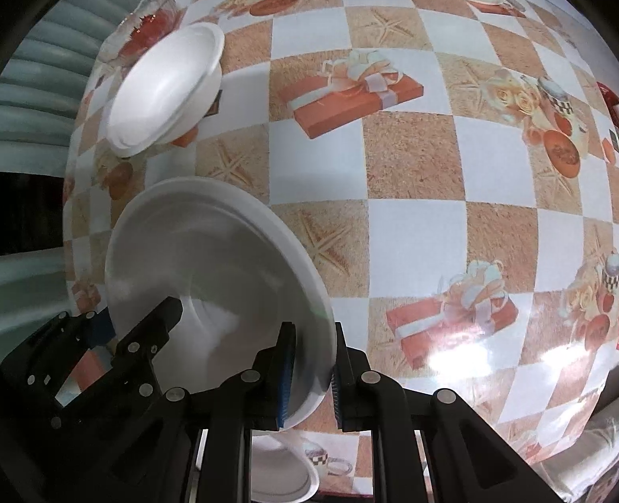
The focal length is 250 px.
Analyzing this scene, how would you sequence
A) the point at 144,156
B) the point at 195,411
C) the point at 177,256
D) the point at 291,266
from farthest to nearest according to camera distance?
the point at 144,156
the point at 177,256
the point at 291,266
the point at 195,411

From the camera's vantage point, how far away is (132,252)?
0.126 m

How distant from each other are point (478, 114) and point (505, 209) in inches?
3.12

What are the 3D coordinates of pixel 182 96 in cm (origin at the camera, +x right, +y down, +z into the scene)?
(-12.6, -15.6, 18.4)

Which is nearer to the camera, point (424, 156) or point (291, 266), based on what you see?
point (291, 266)

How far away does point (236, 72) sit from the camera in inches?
6.82

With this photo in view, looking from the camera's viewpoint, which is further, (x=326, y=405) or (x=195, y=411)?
(x=326, y=405)

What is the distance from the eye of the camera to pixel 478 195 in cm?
14.4

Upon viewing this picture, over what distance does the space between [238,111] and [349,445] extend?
1.021 ft

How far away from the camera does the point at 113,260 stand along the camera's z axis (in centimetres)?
11.9

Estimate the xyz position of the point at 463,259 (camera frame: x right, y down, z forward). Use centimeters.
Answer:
(11.0, 0.4, 15.2)

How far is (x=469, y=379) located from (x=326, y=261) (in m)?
0.154

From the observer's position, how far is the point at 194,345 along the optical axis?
0.155m

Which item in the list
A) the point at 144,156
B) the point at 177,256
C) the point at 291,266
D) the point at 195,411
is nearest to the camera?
the point at 195,411

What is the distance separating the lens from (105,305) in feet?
0.758

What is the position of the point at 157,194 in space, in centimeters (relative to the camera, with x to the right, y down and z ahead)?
(-7.7, -3.0, 10.5)

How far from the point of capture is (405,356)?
0.161 meters

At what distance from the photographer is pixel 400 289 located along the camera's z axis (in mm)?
161

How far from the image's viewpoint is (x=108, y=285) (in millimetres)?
122

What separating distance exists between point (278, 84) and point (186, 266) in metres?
0.158

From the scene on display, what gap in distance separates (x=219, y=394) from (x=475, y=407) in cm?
21.4

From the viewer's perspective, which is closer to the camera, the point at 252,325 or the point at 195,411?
the point at 195,411

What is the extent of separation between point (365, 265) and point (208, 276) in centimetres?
10.5
